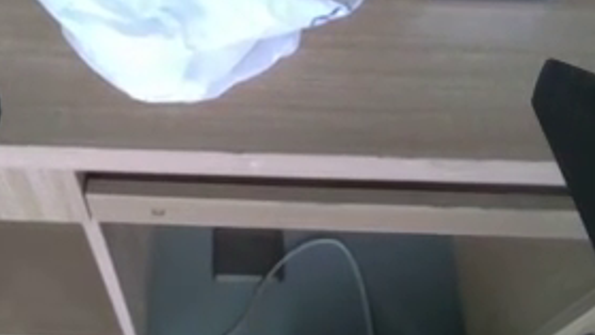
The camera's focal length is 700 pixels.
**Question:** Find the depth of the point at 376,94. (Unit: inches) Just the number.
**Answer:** 18.8

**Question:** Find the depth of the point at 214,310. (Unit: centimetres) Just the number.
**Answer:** 109.6

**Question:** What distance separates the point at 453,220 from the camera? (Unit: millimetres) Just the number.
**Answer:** 576

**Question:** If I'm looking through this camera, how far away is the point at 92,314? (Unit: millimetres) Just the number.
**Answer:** 966

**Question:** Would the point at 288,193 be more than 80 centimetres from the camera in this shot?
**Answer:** no

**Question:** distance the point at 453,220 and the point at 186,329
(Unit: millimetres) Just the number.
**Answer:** 611

